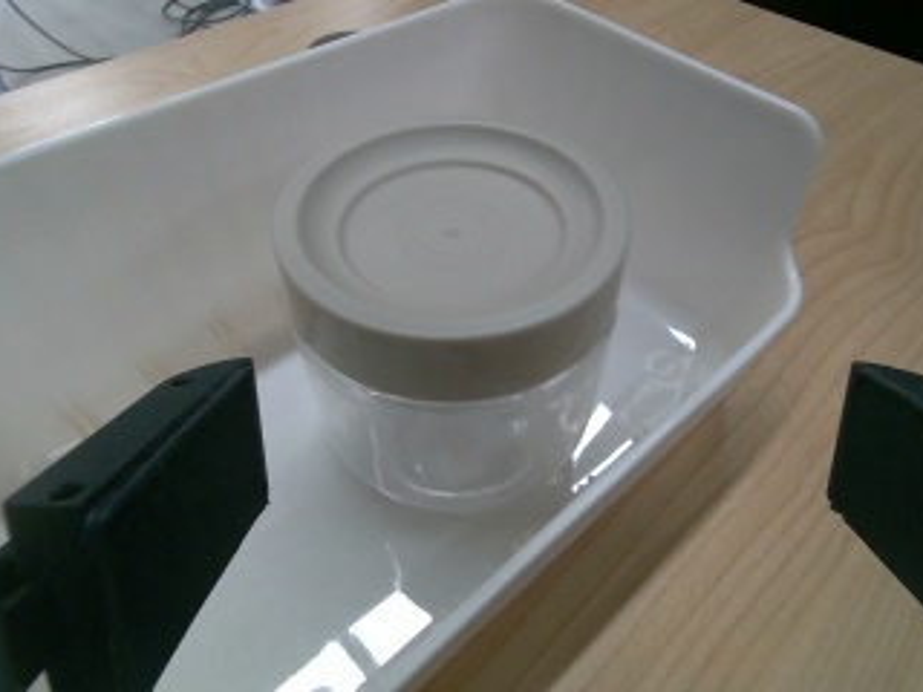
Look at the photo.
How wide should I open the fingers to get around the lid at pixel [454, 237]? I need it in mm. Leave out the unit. 70
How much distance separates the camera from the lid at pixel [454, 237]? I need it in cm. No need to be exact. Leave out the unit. 14
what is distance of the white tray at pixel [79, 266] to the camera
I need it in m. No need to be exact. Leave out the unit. 0.17
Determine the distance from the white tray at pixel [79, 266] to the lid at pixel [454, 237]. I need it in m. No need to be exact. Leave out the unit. 0.11
